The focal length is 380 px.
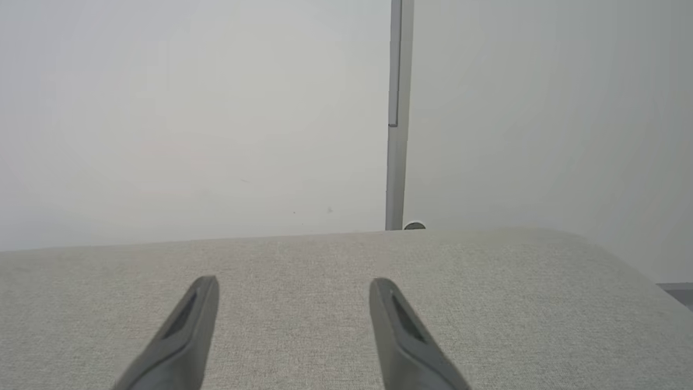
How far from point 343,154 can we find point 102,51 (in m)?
0.411

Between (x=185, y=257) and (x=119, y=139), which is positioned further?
(x=119, y=139)

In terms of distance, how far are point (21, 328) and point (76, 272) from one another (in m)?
0.102

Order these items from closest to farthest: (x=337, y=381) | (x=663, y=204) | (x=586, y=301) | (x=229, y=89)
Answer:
(x=337, y=381), (x=586, y=301), (x=229, y=89), (x=663, y=204)

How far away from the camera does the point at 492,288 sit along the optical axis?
366mm

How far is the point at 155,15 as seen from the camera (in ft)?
1.782

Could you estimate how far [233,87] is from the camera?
59.6cm

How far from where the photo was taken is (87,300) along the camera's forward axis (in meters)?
0.331

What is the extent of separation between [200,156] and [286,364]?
0.459 metres

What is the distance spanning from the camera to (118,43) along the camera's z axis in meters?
0.550

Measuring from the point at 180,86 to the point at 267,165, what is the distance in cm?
18.7

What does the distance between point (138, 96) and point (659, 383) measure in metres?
0.683

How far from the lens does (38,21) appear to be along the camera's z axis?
0.521 metres

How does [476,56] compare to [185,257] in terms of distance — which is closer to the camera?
[185,257]

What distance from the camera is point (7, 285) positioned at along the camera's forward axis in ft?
1.189

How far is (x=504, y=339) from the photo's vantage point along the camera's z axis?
301 millimetres

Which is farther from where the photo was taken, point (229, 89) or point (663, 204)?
point (663, 204)

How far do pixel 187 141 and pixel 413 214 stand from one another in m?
0.420

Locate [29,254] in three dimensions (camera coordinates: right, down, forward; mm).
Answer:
(-412, 76, 439)

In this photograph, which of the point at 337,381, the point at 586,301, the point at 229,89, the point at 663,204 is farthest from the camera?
the point at 663,204

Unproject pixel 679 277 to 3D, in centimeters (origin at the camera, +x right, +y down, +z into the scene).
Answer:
(67.6, 17.0, 85.3)

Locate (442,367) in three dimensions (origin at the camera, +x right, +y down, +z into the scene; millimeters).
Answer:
(18, 34, 76)

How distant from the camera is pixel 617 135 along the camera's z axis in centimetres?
70.4
